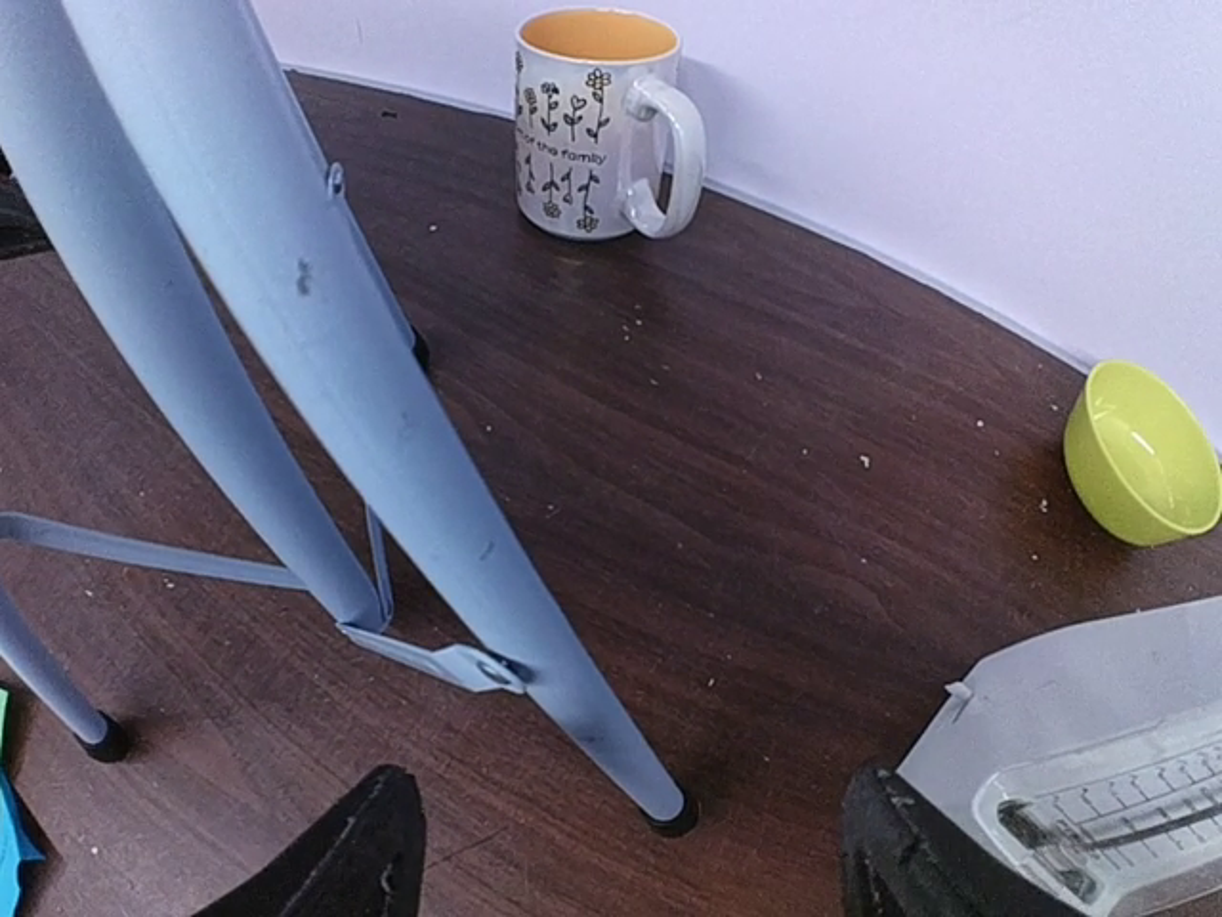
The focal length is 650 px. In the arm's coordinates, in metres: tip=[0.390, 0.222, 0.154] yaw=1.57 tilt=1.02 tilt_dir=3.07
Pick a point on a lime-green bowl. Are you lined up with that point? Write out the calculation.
Lime-green bowl: pixel (1138, 453)
Spot straight below the gripper: (592, 826)
Gap right in the image ~ 0.330 m
Gap up in the image ~ 0.163 m
Image right, in the arm's axes = (cos(yaw), sin(yaw)) = (cos(1.57), sin(1.57)) = (0.001, 1.000)
Image up, in the arm's axes = (-sin(yaw), cos(yaw)) = (-1.000, 0.001)
Move = gap right * image right + gap up * image up = 0.330 * (0.001, 1.000) + 0.163 * (-1.000, 0.001) = (-0.163, 0.330) m
New position = tip + move = (0.390, 0.222) + (-0.163, 0.330) = (0.227, 0.552) m
Length of the move = sqrt((-0.163)**2 + 0.330**2) = 0.368 m
Lined up (within 0.02 m)? 0.368 >= 0.02, so no
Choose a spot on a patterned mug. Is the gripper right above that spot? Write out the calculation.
Patterned mug: pixel (596, 67)
Spot straight below the gripper: (592, 826)
Gap right in the image ~ -0.007 m
Gap up in the image ~ 0.295 m
Image right, in the arm's axes = (cos(yaw), sin(yaw)) = (cos(1.57), sin(1.57)) = (0.001, 1.000)
Image up, in the arm's axes = (-sin(yaw), cos(yaw)) = (-1.000, 0.001)
Move = gap right * image right + gap up * image up = -0.007 * (0.001, 1.000) + 0.295 * (-1.000, 0.001) = (-0.295, -0.007) m
New position = tip + move = (0.390, 0.222) + (-0.295, -0.007) = (0.095, 0.215) m
Length of the move = sqrt((-0.295)**2 + (-0.007)**2) = 0.295 m
Lined up (within 0.02 m)? 0.295 >= 0.02, so no
